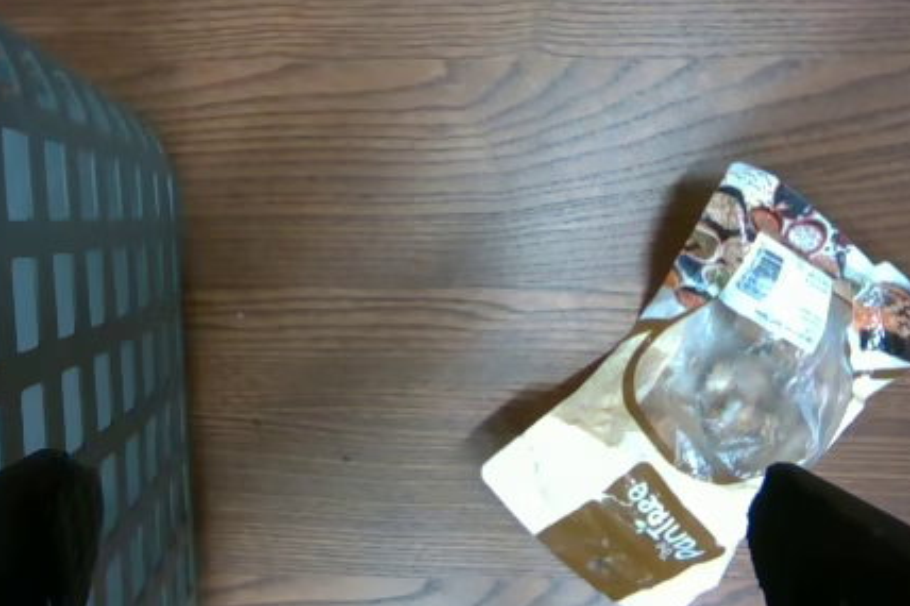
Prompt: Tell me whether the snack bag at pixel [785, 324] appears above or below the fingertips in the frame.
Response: above

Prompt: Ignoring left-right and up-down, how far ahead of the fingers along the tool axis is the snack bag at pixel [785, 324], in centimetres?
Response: 20.4 cm

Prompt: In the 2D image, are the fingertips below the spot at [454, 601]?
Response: no

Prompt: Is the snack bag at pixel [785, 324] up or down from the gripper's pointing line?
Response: down

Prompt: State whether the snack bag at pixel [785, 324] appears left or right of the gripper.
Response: right

